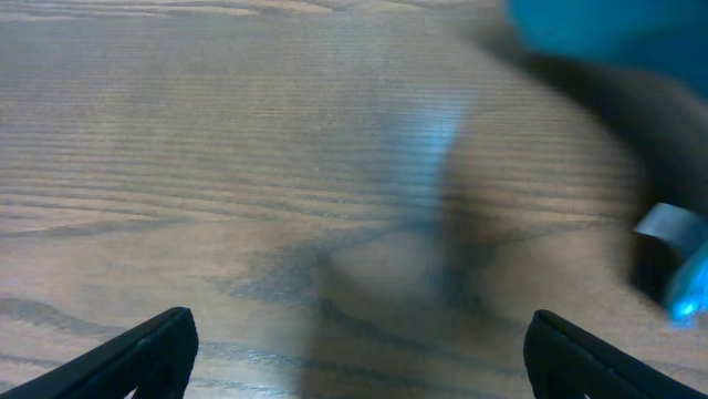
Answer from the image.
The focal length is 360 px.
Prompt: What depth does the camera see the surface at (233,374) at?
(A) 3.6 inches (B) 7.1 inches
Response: (B)

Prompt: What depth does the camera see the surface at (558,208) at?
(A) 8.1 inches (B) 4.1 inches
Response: (A)

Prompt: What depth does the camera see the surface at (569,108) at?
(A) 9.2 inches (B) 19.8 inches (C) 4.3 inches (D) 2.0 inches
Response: (A)

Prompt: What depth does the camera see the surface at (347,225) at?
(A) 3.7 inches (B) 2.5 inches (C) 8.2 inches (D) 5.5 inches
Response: (C)

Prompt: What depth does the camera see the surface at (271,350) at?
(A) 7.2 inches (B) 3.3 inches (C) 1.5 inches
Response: (A)

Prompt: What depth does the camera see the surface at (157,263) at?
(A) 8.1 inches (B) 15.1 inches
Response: (A)

